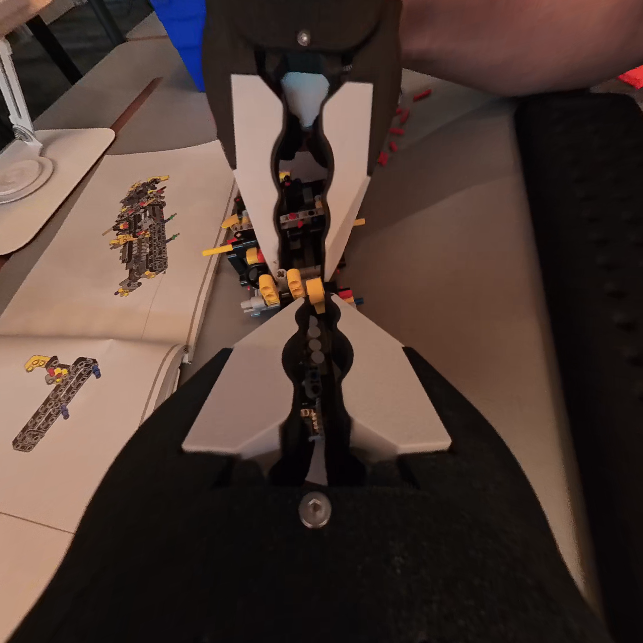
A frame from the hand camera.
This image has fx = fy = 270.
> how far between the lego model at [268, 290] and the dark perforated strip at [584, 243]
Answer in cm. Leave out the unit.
22.1
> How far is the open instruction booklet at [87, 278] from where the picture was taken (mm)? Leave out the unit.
251
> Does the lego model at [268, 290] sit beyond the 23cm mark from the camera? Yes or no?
No.
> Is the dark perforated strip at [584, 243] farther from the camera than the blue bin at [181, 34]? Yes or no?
No.
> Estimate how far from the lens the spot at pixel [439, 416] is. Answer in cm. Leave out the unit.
7.2
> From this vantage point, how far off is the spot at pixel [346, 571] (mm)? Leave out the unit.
43
